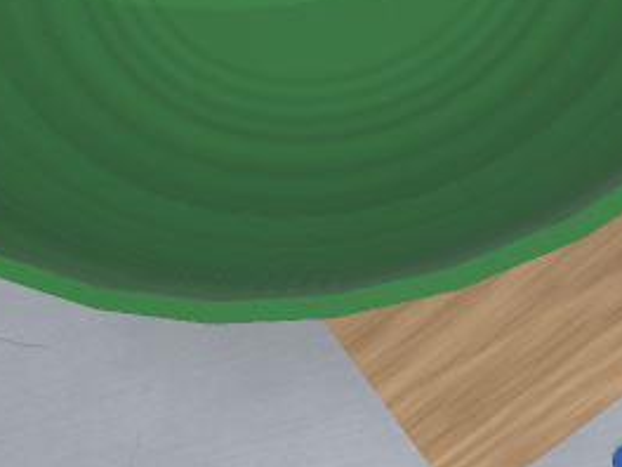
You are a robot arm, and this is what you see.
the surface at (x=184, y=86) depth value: 0.189 m
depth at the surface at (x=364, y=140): 0.178 m
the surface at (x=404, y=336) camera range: 0.175 m
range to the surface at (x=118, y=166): 0.175 m
